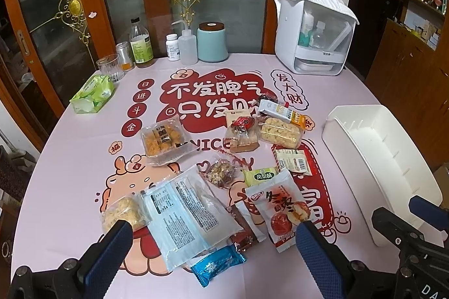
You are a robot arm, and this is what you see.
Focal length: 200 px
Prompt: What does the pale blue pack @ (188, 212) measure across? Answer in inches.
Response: 4.8 in

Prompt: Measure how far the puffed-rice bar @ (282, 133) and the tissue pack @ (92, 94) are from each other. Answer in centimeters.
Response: 53.4 cm

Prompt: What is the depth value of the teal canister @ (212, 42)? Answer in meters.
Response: 0.562 m

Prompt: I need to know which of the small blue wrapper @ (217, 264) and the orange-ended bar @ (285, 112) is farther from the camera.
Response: the orange-ended bar

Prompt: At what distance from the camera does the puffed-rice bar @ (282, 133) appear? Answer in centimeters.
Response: 39.0 cm

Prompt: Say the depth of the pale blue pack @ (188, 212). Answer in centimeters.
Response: 29.7 cm

